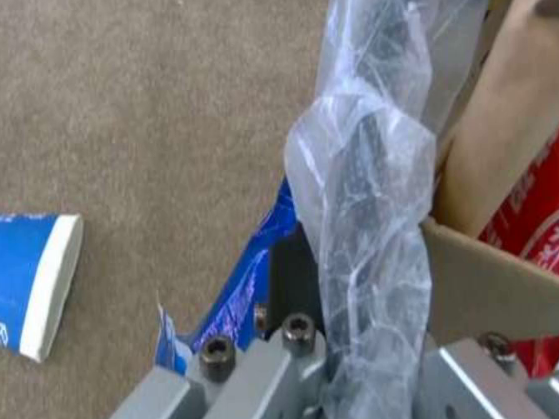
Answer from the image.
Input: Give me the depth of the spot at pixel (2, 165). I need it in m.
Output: 0.44 m.
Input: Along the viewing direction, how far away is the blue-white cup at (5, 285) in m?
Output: 0.38 m.
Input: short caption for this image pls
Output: Gripper and crumpled clear plastic above carpet
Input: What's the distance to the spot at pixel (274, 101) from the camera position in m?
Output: 0.52 m.
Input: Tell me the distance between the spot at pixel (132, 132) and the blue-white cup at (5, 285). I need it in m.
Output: 0.18 m.
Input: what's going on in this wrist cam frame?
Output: A grey gripper with dark bolts is at the bottom of the view with crumpled clear plastic in front of it, over a brown carpet with a blue and white cup-like item, a shiny blue wrapper, and an open cardboard box holding a brown cardboard piece and something red.
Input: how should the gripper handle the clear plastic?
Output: Pinch a bunched fold, lift slowly
